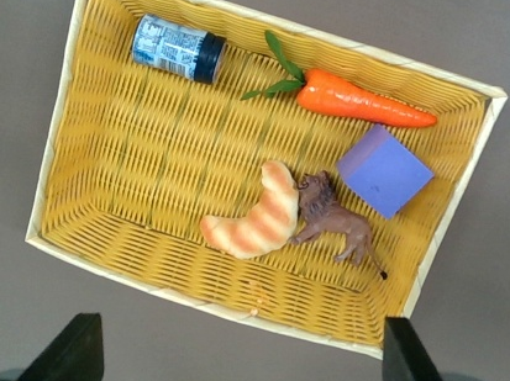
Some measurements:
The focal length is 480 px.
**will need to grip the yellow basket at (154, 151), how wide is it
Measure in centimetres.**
approx. 38 centimetres

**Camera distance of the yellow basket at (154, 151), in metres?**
approx. 0.51 metres

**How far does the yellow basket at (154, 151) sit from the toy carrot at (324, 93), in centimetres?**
approx. 19 centimetres

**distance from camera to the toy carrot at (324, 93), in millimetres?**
approx. 452 millimetres

